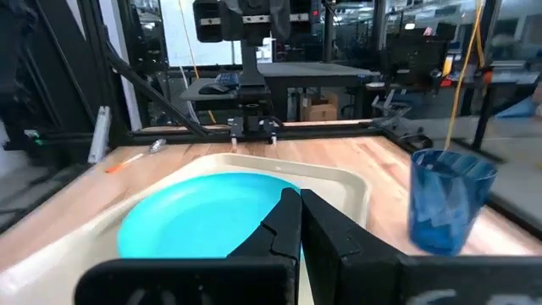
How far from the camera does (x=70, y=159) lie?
2.263 ft

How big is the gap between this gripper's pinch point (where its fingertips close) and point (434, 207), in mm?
269

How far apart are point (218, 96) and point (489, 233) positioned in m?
0.934

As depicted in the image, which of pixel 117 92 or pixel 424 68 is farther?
pixel 424 68

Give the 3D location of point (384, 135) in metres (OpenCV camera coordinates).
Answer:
(0.304, -0.052, 0.773)

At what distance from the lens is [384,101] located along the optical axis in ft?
11.654

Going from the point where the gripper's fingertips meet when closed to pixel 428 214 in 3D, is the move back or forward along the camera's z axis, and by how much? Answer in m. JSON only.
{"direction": "forward", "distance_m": 0.213}

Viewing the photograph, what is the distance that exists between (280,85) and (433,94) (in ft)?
6.489

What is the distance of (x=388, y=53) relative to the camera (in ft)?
7.565

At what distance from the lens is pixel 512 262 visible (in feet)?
0.114

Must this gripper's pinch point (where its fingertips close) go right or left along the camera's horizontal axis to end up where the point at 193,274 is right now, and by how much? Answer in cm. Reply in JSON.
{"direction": "left", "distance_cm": 2.1}

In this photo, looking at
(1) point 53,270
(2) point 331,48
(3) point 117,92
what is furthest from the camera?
(2) point 331,48

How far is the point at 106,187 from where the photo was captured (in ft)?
1.663

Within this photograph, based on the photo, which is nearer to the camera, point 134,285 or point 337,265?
point 134,285

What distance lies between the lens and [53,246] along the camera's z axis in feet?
1.053

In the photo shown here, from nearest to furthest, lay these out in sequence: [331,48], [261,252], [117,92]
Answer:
[261,252] < [117,92] < [331,48]

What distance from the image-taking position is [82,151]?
715mm

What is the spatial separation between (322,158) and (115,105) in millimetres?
525

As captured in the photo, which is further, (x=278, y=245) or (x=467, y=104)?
(x=467, y=104)

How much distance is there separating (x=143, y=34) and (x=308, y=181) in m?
3.440

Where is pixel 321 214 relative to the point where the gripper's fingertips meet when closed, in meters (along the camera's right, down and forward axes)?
(0.003, -0.001, -0.028)

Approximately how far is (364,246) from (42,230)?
486 millimetres

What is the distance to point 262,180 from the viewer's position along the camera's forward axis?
46.3 cm

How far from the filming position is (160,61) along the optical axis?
330.3 centimetres

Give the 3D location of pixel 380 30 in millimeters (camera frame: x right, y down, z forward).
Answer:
(1319, -1579, 3482)

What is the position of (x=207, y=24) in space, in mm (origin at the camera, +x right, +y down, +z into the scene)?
(-108, -201, 427)

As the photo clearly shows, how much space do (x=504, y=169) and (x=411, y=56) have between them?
1.515m
